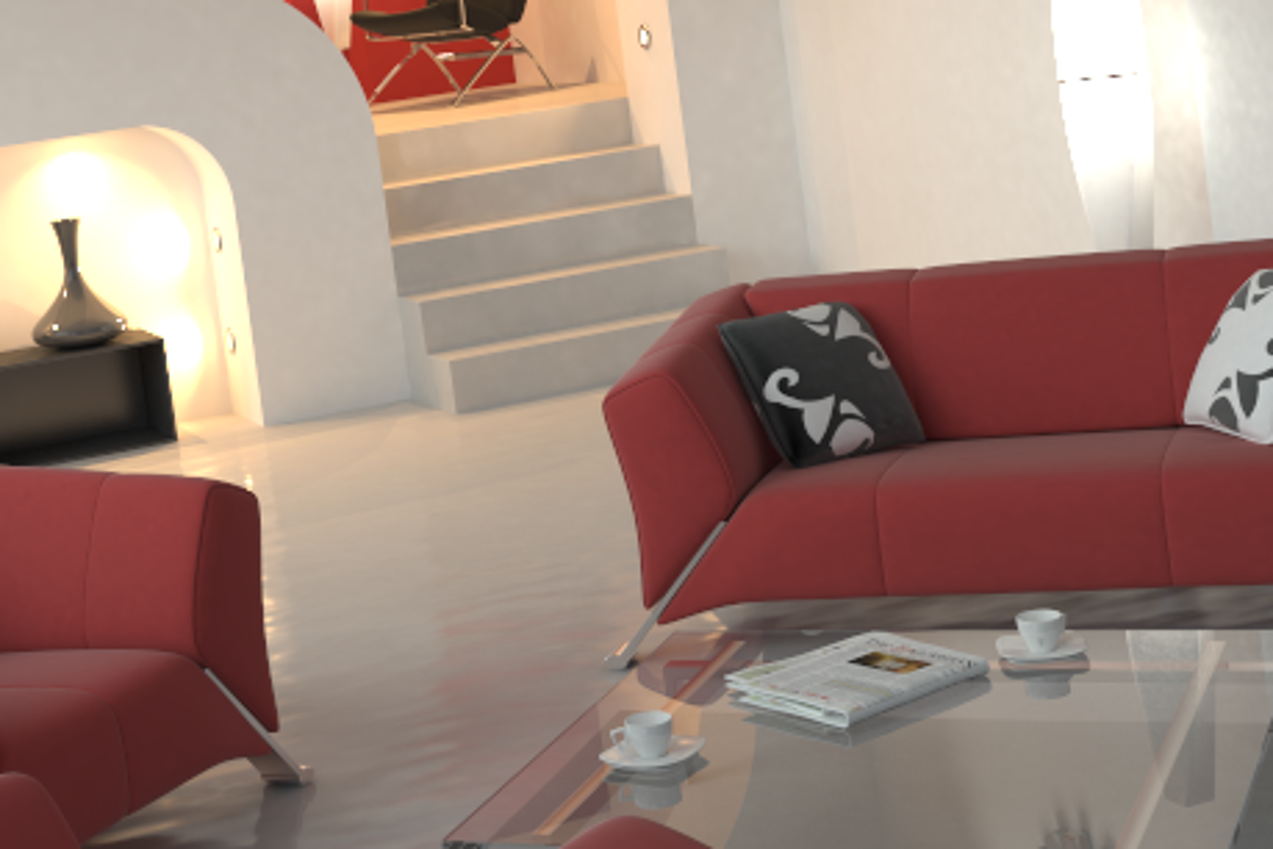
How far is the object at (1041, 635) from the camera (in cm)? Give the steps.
Edges: (995, 641), (1085, 641)
Actual size ≈ 15.7 cm
Size in pixels = 1085 - 995 = 90 px
Focal length ≈ 2460 px
Distance from the camera = focal length * actual size / size in pixels = 2460 * 15.7 / 90 = 429.1 cm
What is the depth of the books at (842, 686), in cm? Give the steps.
Edges: (729, 691), (987, 666)
Actual size ≈ 45.1 cm
Size in pixels = sqrt((987 - 729)^2 + (691 - 666)^2) = 259 px
Distance from the camera = focal length * actual size / size in pixels = 2460 * 45.1 / 259 = 428.4 cm
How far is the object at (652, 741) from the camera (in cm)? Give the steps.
Edges: (604, 746), (704, 742)
Actual size ≈ 16.4 cm
Size in pixels = sqrt((704 - 604)^2 + (746 - 742)^2) = 100 px
Distance from the camera = focal length * actual size / size in pixels = 2460 * 16.4 / 100 = 403.4 cm
